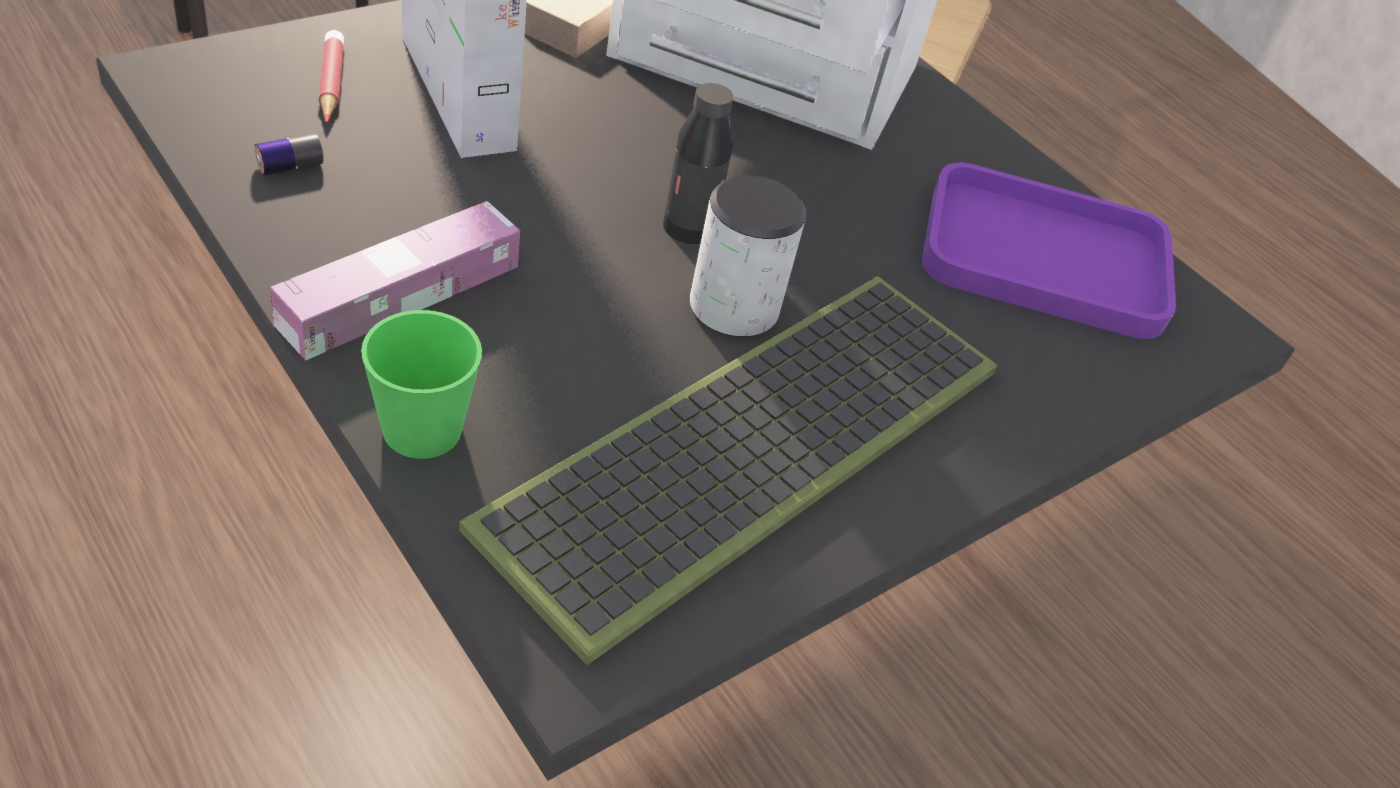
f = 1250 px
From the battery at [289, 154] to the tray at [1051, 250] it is 0.673m.
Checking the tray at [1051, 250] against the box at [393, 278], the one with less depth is the box.
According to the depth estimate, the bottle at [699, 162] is 1.014m from the camera.
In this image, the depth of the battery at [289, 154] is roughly 1.039m.
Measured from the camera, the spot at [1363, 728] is 1.920m away.
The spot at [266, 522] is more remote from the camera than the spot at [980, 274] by 0.789m.
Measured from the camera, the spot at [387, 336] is 0.849m away.
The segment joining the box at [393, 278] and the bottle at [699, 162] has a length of 0.263m.
